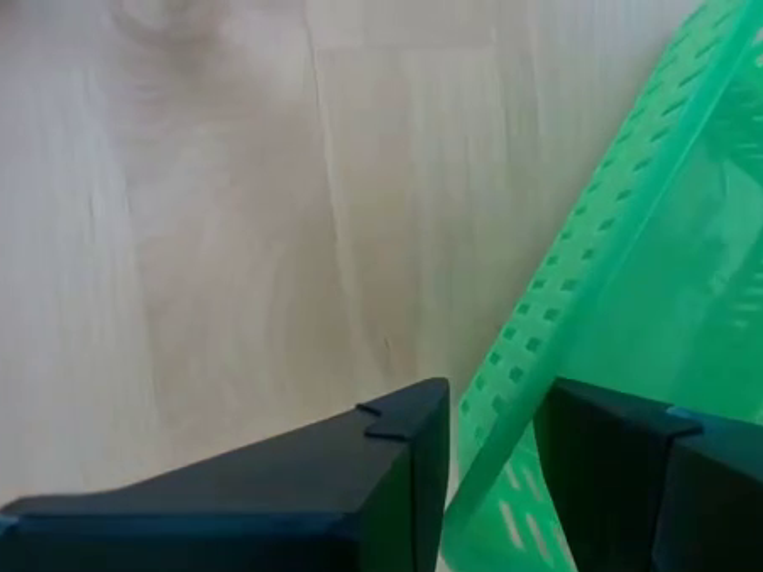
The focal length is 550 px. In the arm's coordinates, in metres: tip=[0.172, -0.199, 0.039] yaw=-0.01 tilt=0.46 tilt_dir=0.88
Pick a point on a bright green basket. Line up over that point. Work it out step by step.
Bright green basket: at (748, 290)
Going straight down, the gripper lands at: (486, 404)
Error right in the image ≈ 0.099 m
Error up in the image ≈ 0.025 m
Image right, in the arm's axes = (cos(yaw), sin(yaw)) = (cos(-0.01), sin(-0.01)) = (1.000, -0.010)
Image up, in the arm's axes = (-sin(yaw), cos(yaw)) = (0.010, 1.000)
Move = error right * image right + error up * image up = 0.099 * (1.000, -0.010) + 0.025 * (0.010, 1.000) = (0.099, 0.024) m
Target = tip + move = (0.172, -0.199) + (0.099, 0.024) = (0.271, -0.175) m
Length of the move = sqrt(0.099^2 + 0.024^2) = 0.102 m
Lined up already (within 0.02 m)? 0.102 >= 0.02, so no
